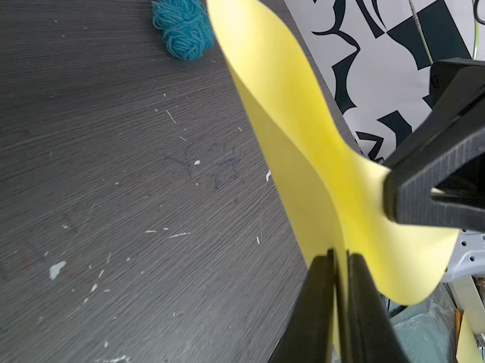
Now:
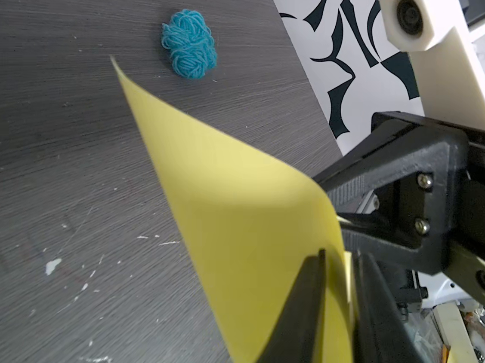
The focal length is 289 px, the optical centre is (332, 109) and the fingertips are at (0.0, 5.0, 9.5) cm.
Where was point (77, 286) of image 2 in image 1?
[85, 288]
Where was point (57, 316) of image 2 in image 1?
[67, 321]
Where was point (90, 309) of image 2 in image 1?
[102, 310]
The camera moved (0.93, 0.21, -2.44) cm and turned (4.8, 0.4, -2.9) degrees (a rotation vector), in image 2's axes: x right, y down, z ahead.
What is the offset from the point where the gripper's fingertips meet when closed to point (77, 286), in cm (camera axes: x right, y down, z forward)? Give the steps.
Match in image 1: (85, 288)
Lens distortion: small
With the camera's turn undone = (85, 288) rotated by (-4.8, -0.4, 2.9) degrees = (57, 311)
Shift in y = 311 − 286 = 25 px
Pixels from centre = 311 − 109 = 202 px
Depth = (focal length × move down − pixels from centre × move ahead) / shift = (289 × 0.21 − 202 × (-2.44)) / 25 = (60.69 − (-492.88)) / 25 = 553.57 / 25 = 22.1 cm
Right of the camera ≈ -19.6 cm
Down from the camera ≈ 12.7 cm
Offset = (right, down, depth) − fingertips = (-19.6, 12.7, 22.1) − (0.0, 5.0, 9.5) = (-19.6, 7.7, 12.6) cm
Would closing now pinch that exact spot? no
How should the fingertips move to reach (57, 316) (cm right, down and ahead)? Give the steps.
Match in image 1: (67, 321)
Lens distortion: small
With the camera's turn undone = (67, 321) rotated by (-4.8, -0.4, 2.9) degrees = (33, 347)
Shift in y = 347 − 316 = 31 px
Pixels from centre = 347 − 109 = 238 px
Depth = (focal length × move down − pixels from centre × move ahead) / shift = (289 × 0.21 − 238 × (-2.44)) / 31 = (60.69 − (-580.72)) / 31 = 641.41 / 31 = 20.7 cm
Right of the camera ≈ -19.8 cm
Down from the camera ≈ 14.0 cm
Offset = (right, down, depth) − fingertips = (-19.8, 14.0, 20.7) − (0.0, 5.0, 9.5) = (-19.8, 9.0, 11.2) cm
Would closing now pinch that exact spot? no
